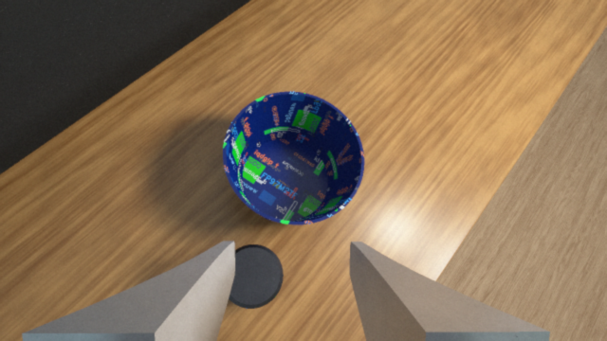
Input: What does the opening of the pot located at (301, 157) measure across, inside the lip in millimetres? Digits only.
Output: 171
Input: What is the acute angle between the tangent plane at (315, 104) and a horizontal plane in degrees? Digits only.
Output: 79
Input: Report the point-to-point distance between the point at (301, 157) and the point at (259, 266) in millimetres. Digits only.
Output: 217
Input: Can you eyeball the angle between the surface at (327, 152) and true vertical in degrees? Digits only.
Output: 11
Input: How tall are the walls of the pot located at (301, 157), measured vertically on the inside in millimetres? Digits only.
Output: 102
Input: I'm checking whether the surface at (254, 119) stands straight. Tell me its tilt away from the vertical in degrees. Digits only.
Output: 11
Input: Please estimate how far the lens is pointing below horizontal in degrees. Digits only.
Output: 69
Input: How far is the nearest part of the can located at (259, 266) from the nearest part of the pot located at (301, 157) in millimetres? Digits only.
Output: 31
